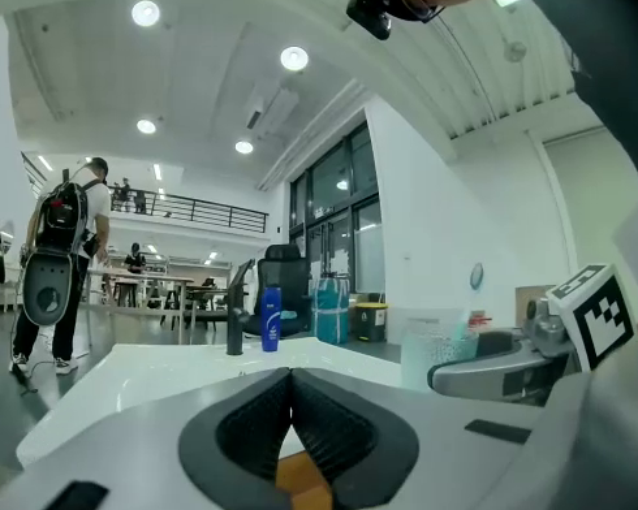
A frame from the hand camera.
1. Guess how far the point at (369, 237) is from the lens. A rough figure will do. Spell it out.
three hundred seventy-four centimetres
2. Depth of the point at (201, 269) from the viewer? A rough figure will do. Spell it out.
six hundred eighty-eight centimetres
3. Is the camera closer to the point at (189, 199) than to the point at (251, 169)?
yes
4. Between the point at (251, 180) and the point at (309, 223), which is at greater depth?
the point at (251, 180)
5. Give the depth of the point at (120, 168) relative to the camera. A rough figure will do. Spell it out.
four hundred fifteen centimetres
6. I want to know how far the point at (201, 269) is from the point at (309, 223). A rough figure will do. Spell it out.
four hundred ninety-two centimetres
